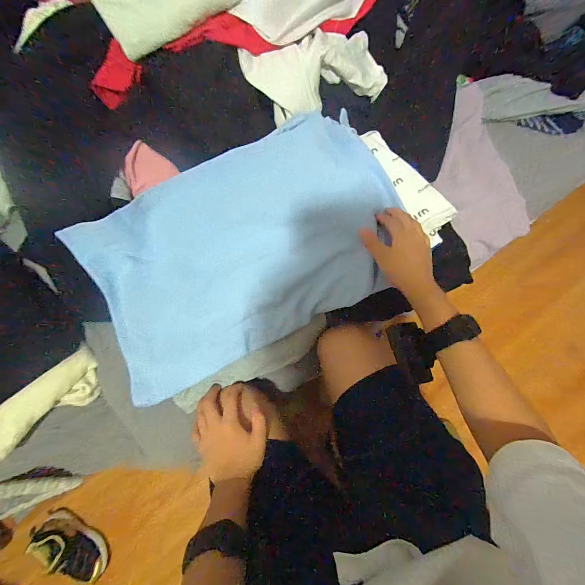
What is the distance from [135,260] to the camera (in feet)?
1.380

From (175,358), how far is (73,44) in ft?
1.474

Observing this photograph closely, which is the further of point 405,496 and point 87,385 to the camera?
point 87,385

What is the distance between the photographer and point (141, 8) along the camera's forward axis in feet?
1.190

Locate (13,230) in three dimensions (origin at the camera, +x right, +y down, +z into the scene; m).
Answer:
(-0.424, -0.094, 0.437)

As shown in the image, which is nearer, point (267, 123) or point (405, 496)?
point (405, 496)

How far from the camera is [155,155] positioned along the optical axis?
39.8cm

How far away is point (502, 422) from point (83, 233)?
0.545m

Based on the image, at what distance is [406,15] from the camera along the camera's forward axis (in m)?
0.427

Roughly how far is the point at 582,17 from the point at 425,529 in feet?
2.518

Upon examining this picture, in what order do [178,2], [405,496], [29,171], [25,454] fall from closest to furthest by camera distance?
[405,496]
[178,2]
[29,171]
[25,454]

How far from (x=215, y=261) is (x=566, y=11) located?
2.224 ft

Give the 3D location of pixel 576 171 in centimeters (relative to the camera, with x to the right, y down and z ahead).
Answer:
(57.2, -24.3, 57.8)

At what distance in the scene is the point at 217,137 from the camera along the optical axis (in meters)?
0.423

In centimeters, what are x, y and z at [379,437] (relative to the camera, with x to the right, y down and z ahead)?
(10.5, 17.3, 34.4)

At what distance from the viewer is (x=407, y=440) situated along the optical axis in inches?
12.85

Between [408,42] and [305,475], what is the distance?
632 mm

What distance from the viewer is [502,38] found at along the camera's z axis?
46.4 cm

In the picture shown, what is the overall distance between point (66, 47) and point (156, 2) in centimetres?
13.8

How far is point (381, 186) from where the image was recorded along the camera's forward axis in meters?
0.386

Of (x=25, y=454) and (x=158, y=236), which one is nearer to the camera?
(x=158, y=236)

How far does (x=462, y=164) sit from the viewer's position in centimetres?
47.5

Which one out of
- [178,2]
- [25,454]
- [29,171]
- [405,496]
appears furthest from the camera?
[25,454]
